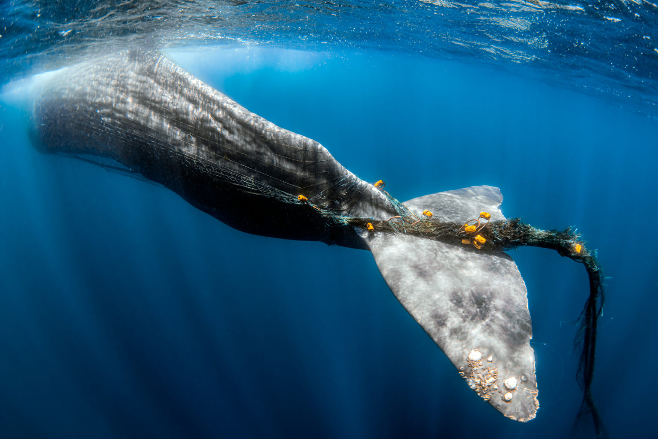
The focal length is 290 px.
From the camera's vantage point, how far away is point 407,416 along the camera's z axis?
1149 cm

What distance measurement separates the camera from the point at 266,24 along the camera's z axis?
43.3ft

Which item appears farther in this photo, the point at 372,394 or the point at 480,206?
the point at 372,394

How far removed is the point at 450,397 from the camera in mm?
11797

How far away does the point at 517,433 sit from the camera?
40.5 feet

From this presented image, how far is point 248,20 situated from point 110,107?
978cm

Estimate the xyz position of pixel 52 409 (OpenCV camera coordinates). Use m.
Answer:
(-15.35, 10.51, 16.02)

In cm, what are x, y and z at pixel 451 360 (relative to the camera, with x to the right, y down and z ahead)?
(94, 109, 222)

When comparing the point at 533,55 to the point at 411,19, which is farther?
the point at 533,55

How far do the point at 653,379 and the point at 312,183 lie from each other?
27432 millimetres

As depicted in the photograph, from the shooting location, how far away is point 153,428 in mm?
12570

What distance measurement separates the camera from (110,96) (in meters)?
4.66

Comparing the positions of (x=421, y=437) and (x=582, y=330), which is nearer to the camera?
(x=582, y=330)

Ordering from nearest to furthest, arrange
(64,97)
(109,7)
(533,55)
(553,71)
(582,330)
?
1. (582,330)
2. (64,97)
3. (109,7)
4. (533,55)
5. (553,71)

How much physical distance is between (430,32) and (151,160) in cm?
1550

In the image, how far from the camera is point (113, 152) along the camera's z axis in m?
5.22

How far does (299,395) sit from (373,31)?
18172mm

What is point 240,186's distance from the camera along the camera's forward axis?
3801mm

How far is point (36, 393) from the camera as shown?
1722 centimetres

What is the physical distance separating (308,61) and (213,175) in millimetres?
33766

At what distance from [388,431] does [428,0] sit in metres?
16.1

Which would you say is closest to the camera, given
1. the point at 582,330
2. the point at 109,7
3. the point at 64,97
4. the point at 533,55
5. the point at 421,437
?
the point at 582,330

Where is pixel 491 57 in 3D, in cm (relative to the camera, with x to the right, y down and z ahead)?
(1064, -1058, 1891)
